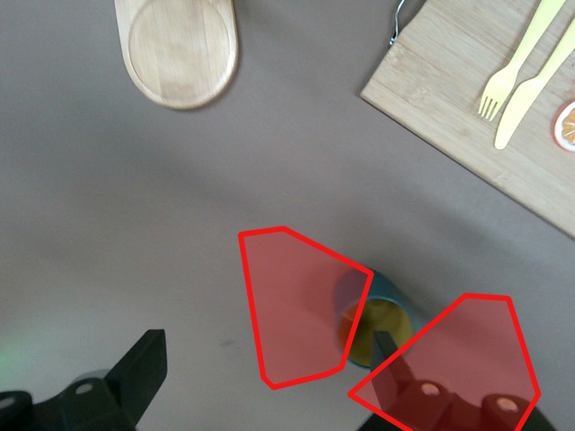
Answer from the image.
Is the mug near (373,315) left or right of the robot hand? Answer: right
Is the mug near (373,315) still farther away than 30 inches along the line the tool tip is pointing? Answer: nope
